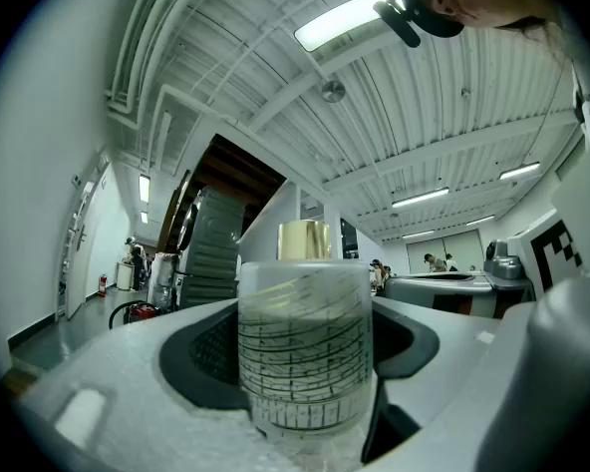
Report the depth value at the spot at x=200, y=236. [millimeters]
1179 millimeters

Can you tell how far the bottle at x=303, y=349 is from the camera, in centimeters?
6.8 centimeters

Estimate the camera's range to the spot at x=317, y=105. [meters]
1.265 meters

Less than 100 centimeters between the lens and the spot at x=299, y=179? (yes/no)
no

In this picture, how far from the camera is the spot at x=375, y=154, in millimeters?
1861 millimeters

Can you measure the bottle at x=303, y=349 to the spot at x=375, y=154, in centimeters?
248.1 centimeters

